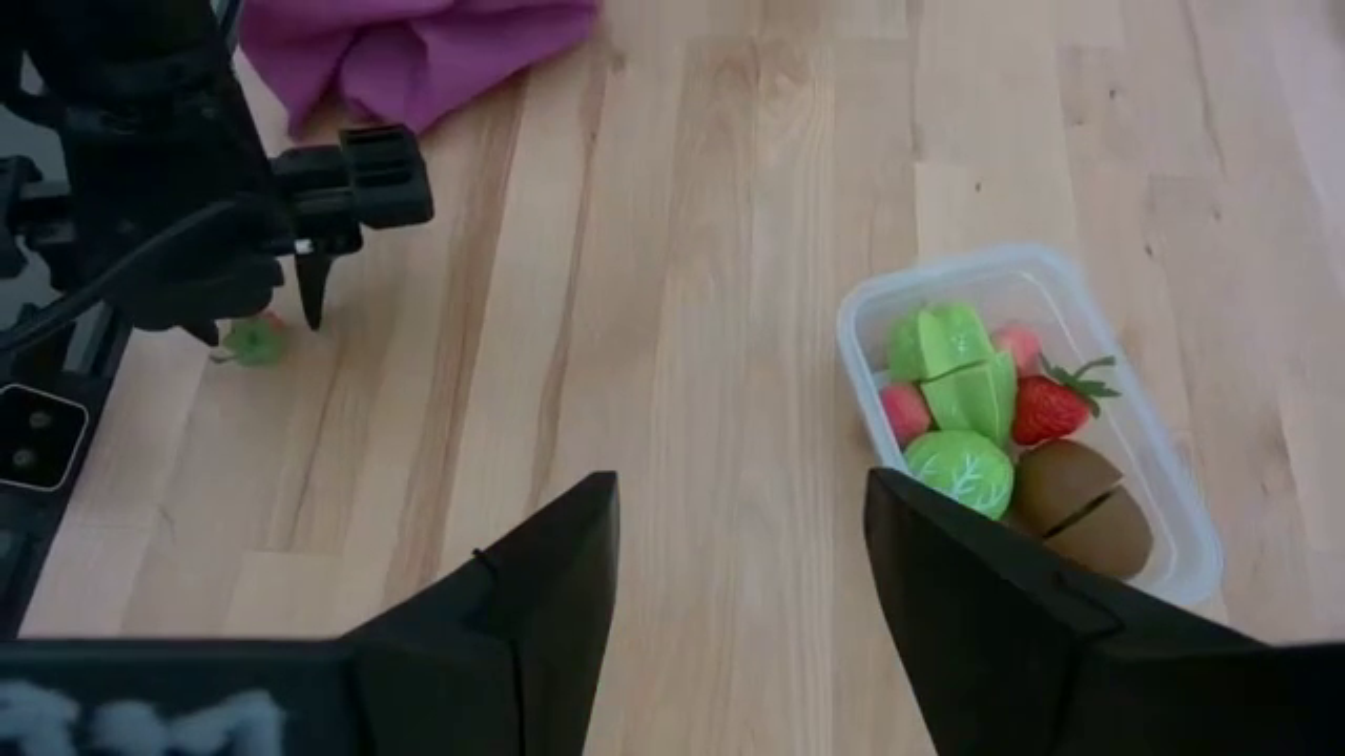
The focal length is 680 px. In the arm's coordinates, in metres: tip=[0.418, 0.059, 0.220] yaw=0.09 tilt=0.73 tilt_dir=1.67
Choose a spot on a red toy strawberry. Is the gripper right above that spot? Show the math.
Red toy strawberry: at (1058, 395)
Spot straight below the gripper: (700, 595)
Gap right in the picture ≈ 0.166 m
Gap up in the picture ≈ 0.086 m
Picture right, in the arm's axes = (cos(yaw), sin(yaw)) = (cos(0.09), sin(0.09)) = (0.996, 0.090)
Picture up, in the arm's axes = (-sin(yaw), cos(yaw)) = (-0.090, 0.996)
Move = gap right · picture right + gap up · picture up = 0.166 · (0.996, 0.090) + 0.086 · (-0.090, 0.996) = (0.158, 0.101) m
Goal = tip + move = (0.418, 0.059) + (0.158, 0.101) = (0.576, 0.160) m
Length of the move = √(0.158² + 0.101²) = 0.188 m
Lined up (within 0.02 m)? 0.188 ≥ 0.02, so no
